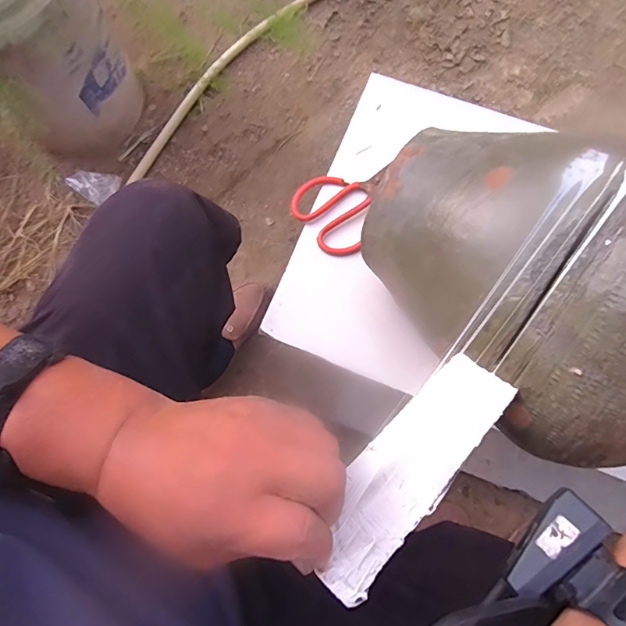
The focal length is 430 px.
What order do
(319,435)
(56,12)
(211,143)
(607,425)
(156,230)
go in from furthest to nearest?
(211,143) → (56,12) → (156,230) → (607,425) → (319,435)

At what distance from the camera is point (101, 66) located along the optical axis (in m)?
0.778

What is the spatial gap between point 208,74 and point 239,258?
1.423 feet

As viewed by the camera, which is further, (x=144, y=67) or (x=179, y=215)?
(x=144, y=67)

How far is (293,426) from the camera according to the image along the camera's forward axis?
0.229 m

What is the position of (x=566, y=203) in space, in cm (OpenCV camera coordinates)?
(15.9, -6.9, 26.7)

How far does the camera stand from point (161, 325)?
39.7 centimetres

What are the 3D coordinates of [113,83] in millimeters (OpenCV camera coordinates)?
(-388, -448, 826)

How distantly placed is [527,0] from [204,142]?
2.686 ft

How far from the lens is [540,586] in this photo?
26.0 centimetres

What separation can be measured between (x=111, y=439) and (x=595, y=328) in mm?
275

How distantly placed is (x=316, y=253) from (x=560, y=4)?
98.9 cm

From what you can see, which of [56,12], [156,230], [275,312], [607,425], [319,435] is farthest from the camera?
[56,12]

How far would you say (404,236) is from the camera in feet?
1.114

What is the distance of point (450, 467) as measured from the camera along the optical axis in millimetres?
265

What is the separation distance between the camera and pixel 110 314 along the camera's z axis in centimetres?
37.8

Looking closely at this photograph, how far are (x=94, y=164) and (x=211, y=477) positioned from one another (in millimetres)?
917

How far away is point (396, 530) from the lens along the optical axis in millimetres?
248

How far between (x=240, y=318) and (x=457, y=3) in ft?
2.929

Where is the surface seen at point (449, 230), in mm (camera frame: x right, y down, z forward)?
(99, -60, 311)

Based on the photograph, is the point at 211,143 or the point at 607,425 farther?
the point at 211,143

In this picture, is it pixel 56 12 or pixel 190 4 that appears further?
pixel 190 4

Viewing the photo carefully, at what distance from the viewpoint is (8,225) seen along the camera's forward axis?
0.902 m
